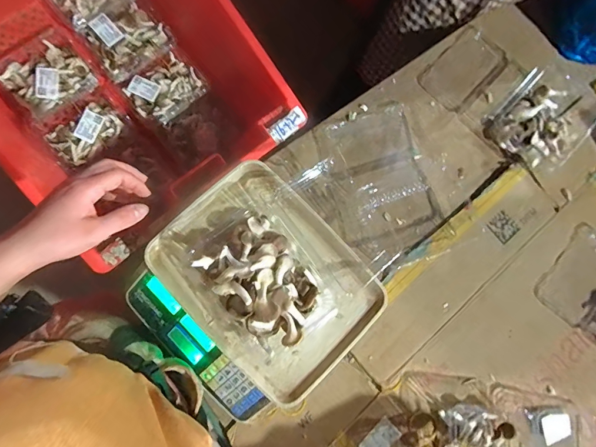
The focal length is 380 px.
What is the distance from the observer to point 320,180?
0.632 m

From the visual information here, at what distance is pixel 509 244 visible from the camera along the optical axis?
656 millimetres

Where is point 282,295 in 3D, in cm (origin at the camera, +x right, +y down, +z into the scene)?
(-2.0, 8.7, 45.3)

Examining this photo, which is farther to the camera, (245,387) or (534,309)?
(534,309)

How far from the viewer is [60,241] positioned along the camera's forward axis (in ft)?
1.063

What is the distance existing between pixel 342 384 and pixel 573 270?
43.2cm

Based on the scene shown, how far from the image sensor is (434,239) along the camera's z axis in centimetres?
64.1

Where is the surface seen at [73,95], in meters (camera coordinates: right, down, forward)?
(-0.471, -0.269, 0.762)

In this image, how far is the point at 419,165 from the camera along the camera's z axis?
663 millimetres

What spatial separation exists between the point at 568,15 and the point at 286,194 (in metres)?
0.594

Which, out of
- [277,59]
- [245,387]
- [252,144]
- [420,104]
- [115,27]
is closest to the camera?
[245,387]

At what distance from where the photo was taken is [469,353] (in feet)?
2.007

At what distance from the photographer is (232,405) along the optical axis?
1.721ft

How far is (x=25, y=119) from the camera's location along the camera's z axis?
74.6 cm

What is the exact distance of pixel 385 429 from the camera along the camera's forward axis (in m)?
0.574

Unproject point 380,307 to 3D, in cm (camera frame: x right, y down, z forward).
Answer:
(11.0, 11.4, 51.8)

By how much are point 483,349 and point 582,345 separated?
0.172m

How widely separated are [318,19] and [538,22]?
4.413 feet

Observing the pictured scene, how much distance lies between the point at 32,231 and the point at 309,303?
0.301 meters

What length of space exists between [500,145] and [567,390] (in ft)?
1.351

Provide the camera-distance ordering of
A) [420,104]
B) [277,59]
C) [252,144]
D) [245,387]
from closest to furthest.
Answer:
[245,387]
[252,144]
[420,104]
[277,59]

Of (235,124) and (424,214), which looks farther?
(235,124)

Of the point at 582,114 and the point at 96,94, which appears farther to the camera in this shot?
the point at 96,94
